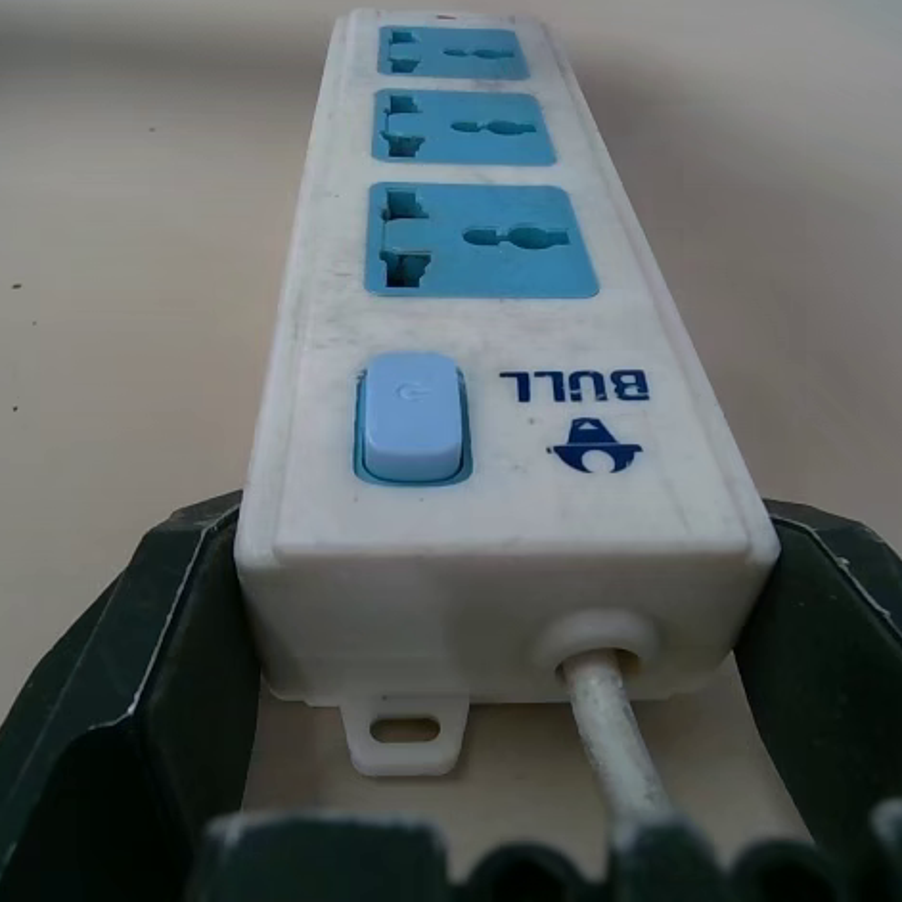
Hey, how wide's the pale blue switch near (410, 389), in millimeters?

About 10 millimeters.

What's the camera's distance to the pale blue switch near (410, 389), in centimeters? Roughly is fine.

About 8 centimeters.

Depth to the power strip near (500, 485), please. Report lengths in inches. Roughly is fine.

About 3 inches.

